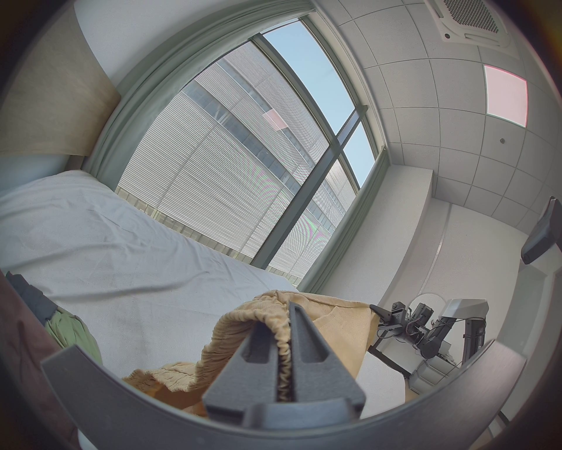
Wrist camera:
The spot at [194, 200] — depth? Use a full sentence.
Relative to the camera, the spot at [194, 200] sits at a depth of 1.056 meters.
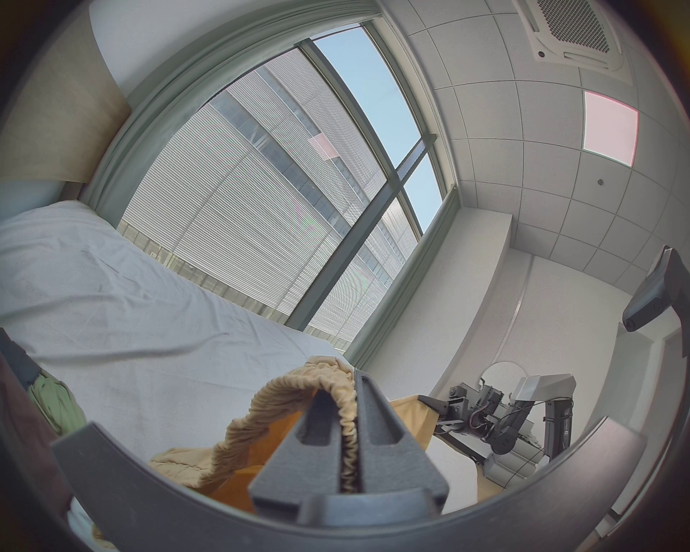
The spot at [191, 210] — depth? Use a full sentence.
Relative to the camera, the spot at [191, 210] sits at a depth of 0.823 meters.
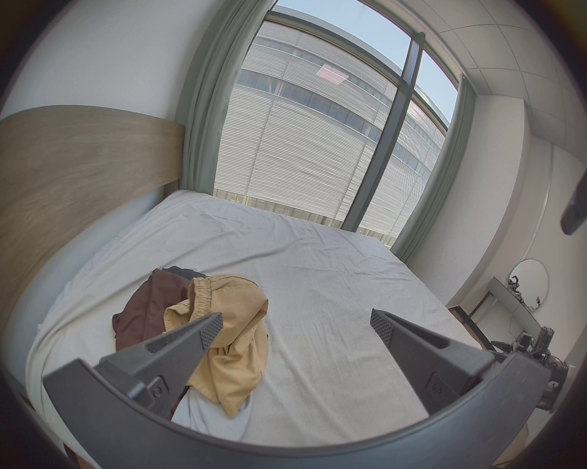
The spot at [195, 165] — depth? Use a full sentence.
Relative to the camera, the spot at [195, 165] sits at a depth of 0.981 meters.
